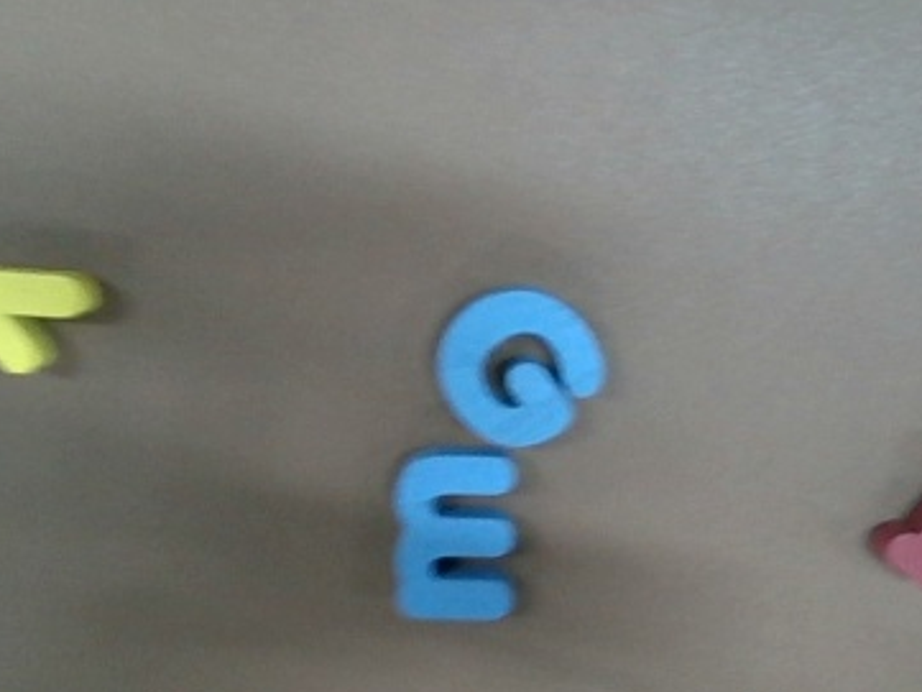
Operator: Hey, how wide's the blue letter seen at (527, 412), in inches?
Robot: Best guess: 1.2 in.
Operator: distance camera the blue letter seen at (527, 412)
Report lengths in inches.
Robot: Approximately 7.9 in.
